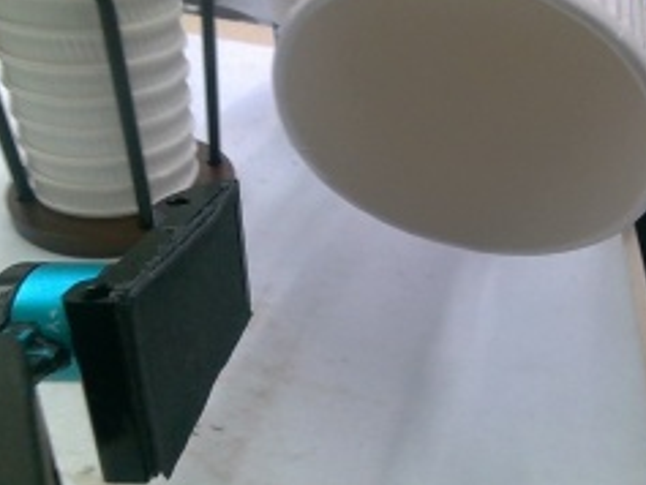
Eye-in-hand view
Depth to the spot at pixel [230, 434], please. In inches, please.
8.3 inches
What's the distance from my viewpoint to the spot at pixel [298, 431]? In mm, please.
212 millimeters
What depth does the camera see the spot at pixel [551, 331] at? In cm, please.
25.0 centimeters
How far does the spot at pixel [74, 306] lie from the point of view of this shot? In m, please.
0.075 meters
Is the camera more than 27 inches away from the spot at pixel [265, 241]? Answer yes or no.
No
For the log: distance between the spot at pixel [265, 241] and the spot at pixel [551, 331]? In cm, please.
14.3 centimeters
